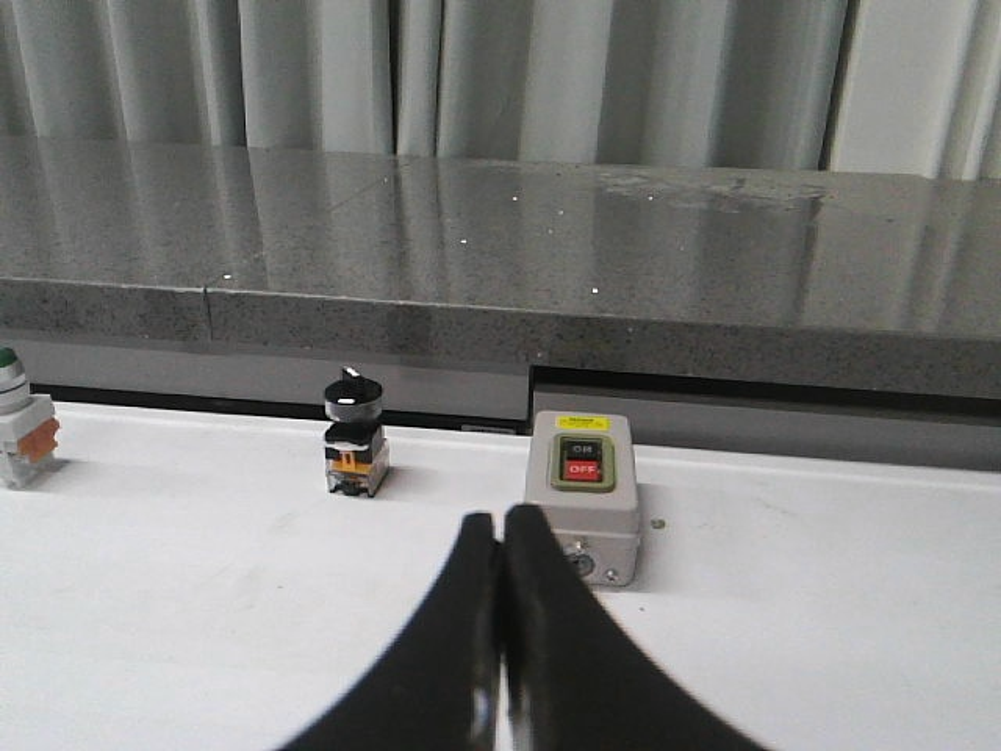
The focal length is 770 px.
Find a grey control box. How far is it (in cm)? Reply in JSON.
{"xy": [582, 465], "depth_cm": 40.3}
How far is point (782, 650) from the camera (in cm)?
35.8
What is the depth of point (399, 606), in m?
0.382
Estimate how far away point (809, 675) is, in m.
0.344
